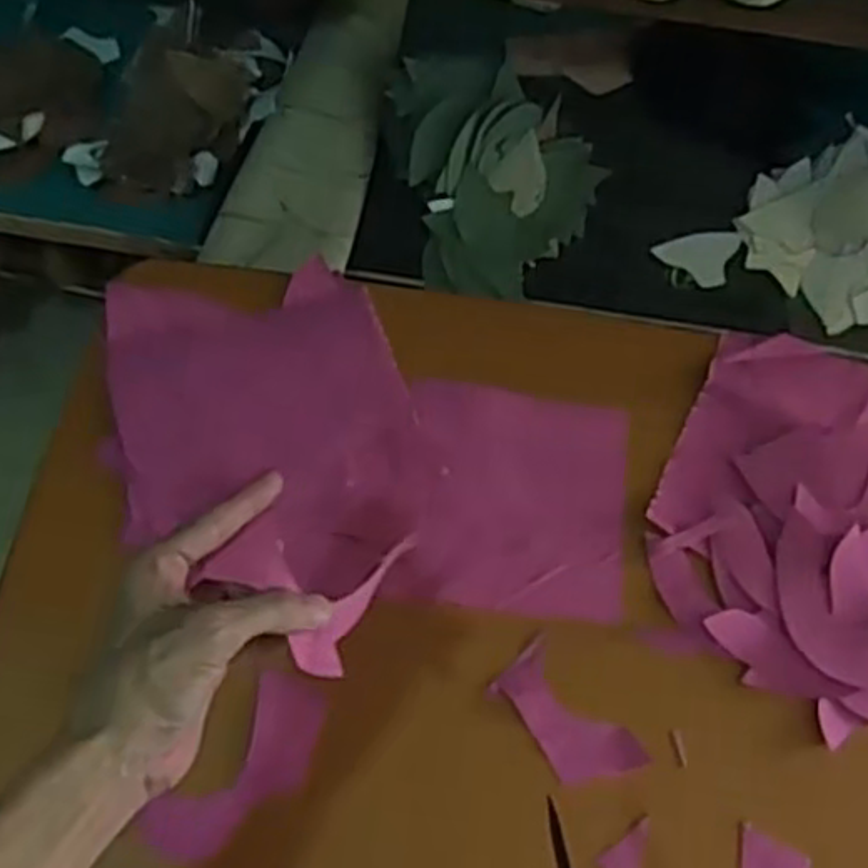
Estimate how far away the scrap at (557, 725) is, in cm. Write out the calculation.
Endpoints: (520, 652), (636, 770)
Physical size ≈ 11.0 cm
Size in the image = √((636 − 520)² + (770 − 652)²) = 165 px
Focal length ≈ 1070 px
Distance from the camera = focal length × physical size ÷ size in the image = 1070 × 11.0 ÷ 165 = 71.3 cm
